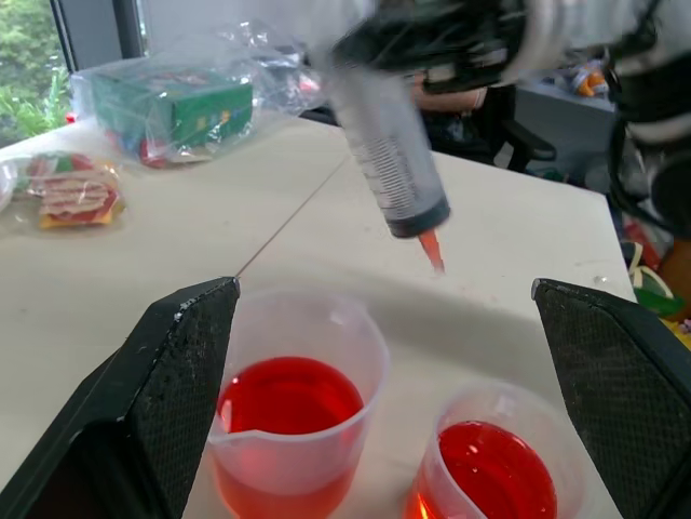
The range offset of the plastic bag seen at <174, 109> beyond the syringe seen at <388, 150> is 28 cm.
In camera coordinates, point <260, 50> has a depth of 64 cm.
Of point <37, 234> and point <127, 478>, the camera is closer to point <127, 478>.
The depth of point <91, 127> is 56 cm.
Along the camera's viewing axis, point <603, 362> is 7 cm out.
Depth comparison of point <35, 307> and point <378, 135>: the farther is point <35, 307>.
